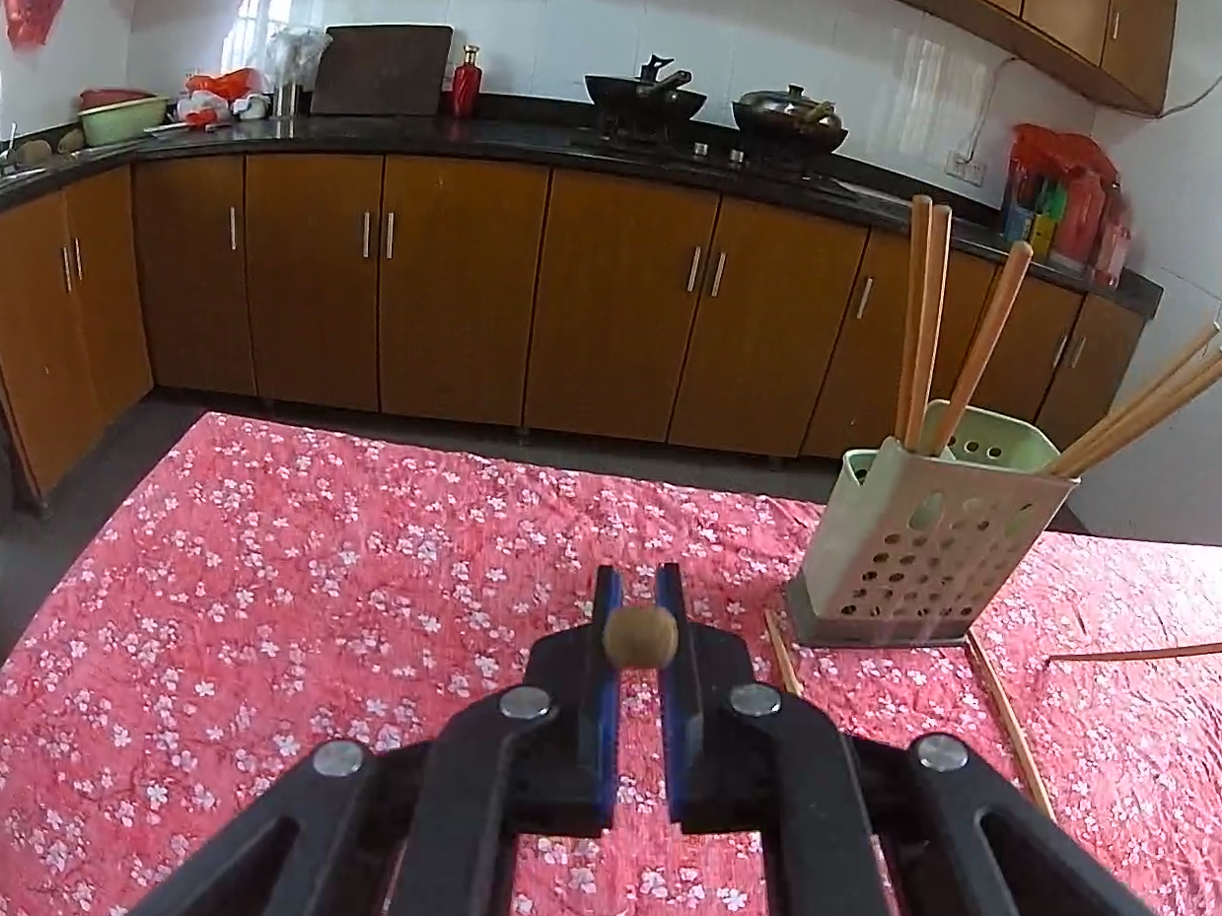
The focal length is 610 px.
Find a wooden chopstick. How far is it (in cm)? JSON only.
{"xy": [640, 638], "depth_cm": 9.0}
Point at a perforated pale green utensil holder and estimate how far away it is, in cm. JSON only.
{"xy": [925, 552], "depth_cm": 29.9}
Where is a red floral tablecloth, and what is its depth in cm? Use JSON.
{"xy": [295, 600], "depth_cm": 28.8}
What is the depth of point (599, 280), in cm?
135.9
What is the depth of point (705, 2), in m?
1.48
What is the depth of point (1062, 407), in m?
1.64
